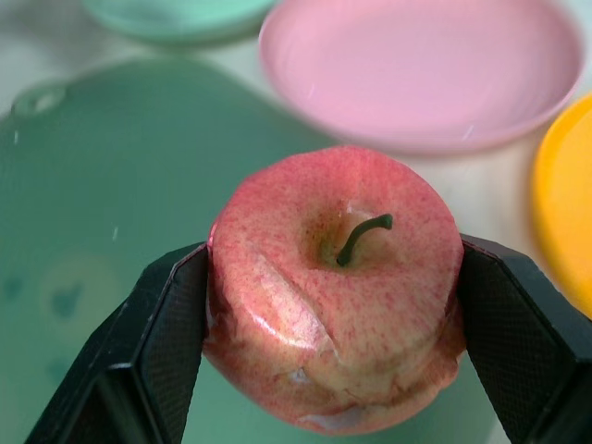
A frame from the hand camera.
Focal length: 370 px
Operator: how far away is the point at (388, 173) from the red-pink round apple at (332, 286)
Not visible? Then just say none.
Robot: 0.039 m
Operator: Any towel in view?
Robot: Nope
